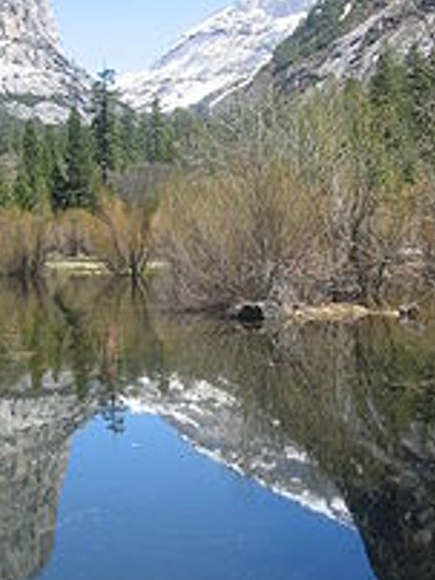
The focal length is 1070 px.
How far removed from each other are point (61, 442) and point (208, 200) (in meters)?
22.1

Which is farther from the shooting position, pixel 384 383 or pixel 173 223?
pixel 173 223

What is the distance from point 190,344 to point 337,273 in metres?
9.70

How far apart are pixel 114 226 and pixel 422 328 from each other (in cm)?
3122

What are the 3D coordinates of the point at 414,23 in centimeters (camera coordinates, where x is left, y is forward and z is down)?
(-364, 1981, -493)

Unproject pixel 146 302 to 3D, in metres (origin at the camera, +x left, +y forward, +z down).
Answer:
(2.86, 43.24, 0.50)

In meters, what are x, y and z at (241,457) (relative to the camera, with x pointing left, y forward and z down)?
(-0.33, 14.98, 2.31)

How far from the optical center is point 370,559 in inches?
401

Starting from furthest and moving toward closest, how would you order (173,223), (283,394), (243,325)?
(173,223) → (243,325) → (283,394)

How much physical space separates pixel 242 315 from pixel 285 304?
58.1 inches

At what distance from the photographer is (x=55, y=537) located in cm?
1119

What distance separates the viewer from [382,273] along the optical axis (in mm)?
37088

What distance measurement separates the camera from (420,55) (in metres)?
59.5

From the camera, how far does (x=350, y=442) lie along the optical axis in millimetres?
14754

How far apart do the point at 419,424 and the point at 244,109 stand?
23399 millimetres

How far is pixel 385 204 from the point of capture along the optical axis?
36.7 meters

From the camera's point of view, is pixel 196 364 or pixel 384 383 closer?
pixel 384 383

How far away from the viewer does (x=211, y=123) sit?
6362 cm

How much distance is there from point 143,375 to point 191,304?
15.5 m

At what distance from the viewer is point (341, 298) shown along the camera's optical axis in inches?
1453

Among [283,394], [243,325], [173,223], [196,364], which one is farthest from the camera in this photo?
[173,223]

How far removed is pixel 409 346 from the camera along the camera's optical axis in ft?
84.0

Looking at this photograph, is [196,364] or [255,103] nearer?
[196,364]
